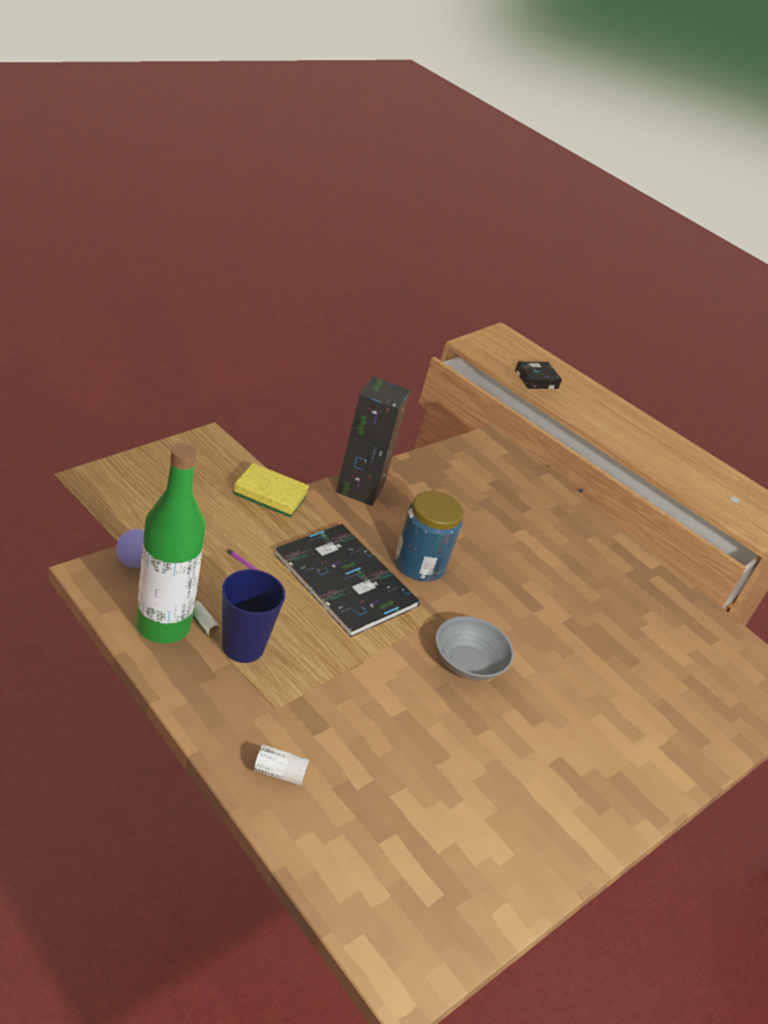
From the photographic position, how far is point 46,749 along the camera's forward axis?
219.4cm

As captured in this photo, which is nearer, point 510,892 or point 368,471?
point 510,892

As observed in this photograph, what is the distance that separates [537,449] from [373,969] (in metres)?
1.370

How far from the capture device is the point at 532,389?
2334 mm

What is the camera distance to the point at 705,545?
2.040 meters

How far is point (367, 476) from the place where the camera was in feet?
5.478

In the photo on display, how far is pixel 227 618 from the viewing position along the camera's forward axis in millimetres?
1325

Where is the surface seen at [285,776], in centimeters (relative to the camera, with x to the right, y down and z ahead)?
(-12.0, 32.2, 122.9)

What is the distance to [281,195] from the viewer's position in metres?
4.742

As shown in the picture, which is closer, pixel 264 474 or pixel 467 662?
pixel 467 662

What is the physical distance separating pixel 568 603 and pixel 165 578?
2.187ft

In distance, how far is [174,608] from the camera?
133.2 centimetres

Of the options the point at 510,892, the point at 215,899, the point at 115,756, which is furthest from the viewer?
the point at 115,756

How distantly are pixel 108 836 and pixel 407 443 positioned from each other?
1.726 metres

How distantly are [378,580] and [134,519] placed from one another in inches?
15.18

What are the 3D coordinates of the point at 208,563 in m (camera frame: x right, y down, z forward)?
(-0.262, 0.077, 1.508)

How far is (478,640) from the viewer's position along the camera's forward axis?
4.902ft
